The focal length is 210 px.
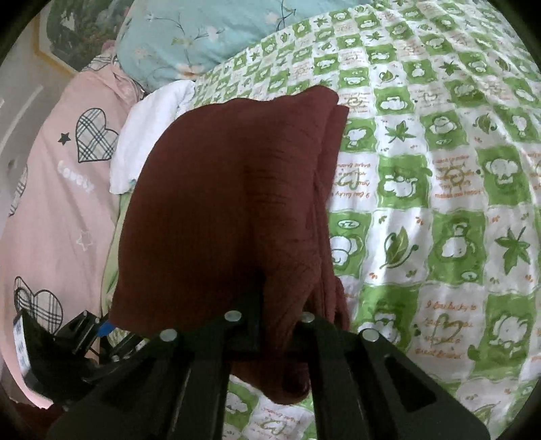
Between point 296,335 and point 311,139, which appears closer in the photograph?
point 296,335

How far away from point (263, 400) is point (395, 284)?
11.7cm

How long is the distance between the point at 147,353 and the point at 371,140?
0.636ft

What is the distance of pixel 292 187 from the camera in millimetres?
111

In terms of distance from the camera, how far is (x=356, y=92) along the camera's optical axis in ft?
0.565

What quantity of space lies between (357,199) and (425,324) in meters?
0.093

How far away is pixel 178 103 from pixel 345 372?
59.8 centimetres

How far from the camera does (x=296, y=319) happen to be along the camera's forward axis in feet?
0.265

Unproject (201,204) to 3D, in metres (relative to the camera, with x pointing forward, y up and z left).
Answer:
(0.135, 0.013, 0.045)

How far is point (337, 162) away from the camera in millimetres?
154

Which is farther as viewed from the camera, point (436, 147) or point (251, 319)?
point (436, 147)

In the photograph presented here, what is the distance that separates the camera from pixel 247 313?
3.31 inches

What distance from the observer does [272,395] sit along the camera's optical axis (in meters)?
0.082

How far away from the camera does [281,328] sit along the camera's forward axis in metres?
0.078

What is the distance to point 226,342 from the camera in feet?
0.223

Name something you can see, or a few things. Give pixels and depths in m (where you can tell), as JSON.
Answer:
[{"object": "white cloth", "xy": [149, 135], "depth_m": 0.425}, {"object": "maroon garment", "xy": [223, 210], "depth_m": 0.125}, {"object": "green-and-white check bedspread", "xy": [440, 190], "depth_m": 0.098}, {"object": "pale blue floral pillow", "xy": [189, 44]}]

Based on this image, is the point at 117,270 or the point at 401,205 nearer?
the point at 401,205

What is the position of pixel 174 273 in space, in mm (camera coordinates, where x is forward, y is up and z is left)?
(131, -35, 65)
